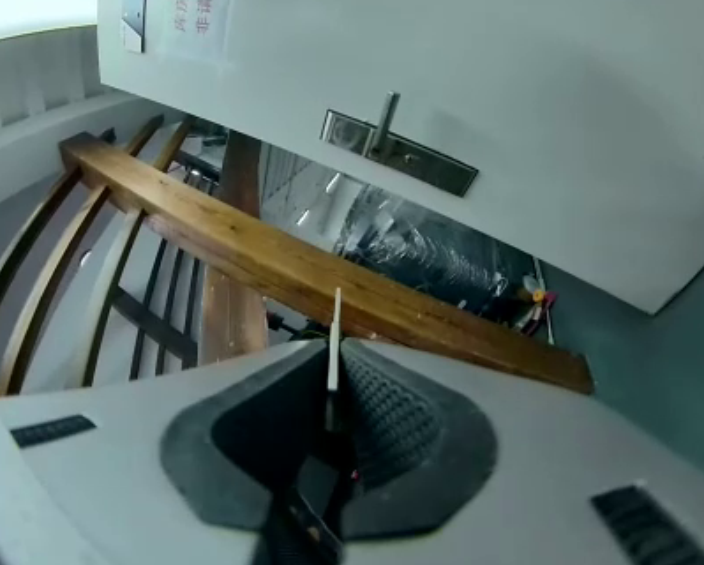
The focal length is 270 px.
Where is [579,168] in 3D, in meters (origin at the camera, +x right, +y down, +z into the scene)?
(0.478, -0.204, 0.428)

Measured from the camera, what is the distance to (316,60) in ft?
1.337

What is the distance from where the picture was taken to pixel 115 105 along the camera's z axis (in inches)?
33.41

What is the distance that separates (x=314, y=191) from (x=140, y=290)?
271.3cm

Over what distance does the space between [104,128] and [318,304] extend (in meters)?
1.385

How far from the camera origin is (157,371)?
5.606 feet

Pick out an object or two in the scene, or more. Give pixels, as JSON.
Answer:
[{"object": "key", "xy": [334, 350]}]

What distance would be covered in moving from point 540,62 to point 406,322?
689 millimetres

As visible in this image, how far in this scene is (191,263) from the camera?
232.3 centimetres

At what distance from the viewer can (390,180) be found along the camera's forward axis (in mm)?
574

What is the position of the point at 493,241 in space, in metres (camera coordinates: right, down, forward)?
(0.777, -0.199, 1.377)

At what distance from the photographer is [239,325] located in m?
0.767

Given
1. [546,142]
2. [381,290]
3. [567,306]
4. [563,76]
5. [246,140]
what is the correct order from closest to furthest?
[563,76], [546,142], [381,290], [567,306], [246,140]

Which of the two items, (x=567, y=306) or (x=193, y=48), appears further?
(x=567, y=306)

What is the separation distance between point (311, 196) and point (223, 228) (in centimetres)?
321.7

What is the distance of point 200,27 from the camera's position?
1.241ft

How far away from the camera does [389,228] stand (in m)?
1.258

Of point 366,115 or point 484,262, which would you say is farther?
point 484,262
